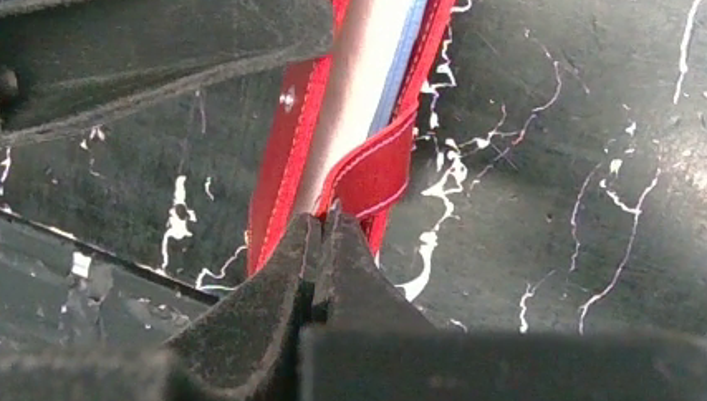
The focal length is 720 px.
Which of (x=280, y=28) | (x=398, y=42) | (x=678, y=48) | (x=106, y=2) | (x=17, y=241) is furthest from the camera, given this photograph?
(x=17, y=241)

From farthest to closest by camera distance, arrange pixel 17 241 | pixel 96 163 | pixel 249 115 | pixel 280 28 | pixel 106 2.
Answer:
1. pixel 17 241
2. pixel 96 163
3. pixel 249 115
4. pixel 280 28
5. pixel 106 2

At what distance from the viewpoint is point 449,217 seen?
0.258m

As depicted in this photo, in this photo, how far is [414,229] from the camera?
0.263 meters

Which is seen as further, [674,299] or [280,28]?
[674,299]

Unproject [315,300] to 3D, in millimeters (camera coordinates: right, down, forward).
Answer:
(-5, 13, 99)

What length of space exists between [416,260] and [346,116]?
0.100 meters

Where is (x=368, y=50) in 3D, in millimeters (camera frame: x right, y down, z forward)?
(4, -38, 177)

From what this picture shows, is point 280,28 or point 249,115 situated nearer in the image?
point 280,28

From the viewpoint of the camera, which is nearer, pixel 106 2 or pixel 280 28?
pixel 106 2

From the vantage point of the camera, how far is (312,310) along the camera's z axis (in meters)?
0.096

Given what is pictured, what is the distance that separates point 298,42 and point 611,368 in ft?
0.442

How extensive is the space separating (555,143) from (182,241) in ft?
0.490

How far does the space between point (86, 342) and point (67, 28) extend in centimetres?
22.2

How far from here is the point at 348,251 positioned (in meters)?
0.121

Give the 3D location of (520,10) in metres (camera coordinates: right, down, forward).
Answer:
(0.055, -0.062, 0.229)

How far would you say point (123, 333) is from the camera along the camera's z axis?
31.6 centimetres

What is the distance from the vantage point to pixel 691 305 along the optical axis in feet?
0.805

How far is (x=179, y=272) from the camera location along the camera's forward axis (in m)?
0.295

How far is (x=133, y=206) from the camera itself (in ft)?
0.956

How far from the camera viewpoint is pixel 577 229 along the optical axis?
0.812 ft

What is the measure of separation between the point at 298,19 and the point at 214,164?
129 mm

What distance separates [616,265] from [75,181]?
0.212m
